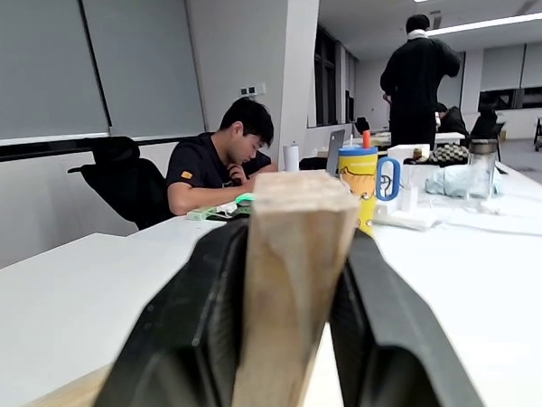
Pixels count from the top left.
The surface at (x=6, y=392) sits eleven inches from the camera.
Looking at the surface at (x=364, y=210) and the surface at (x=328, y=211), the one further back is the surface at (x=364, y=210).
Looking at the surface at (x=496, y=215) and the surface at (x=87, y=314), the camera sits closer to the surface at (x=87, y=314).
From the viewpoint of this photo, the surface at (x=293, y=356) is three inches away.
The distance separating the surface at (x=293, y=356) and the surface at (x=364, y=210) is roughly twenty-two inches.
In this image, the depth of the surface at (x=225, y=196) is roughly thirty-seven inches.
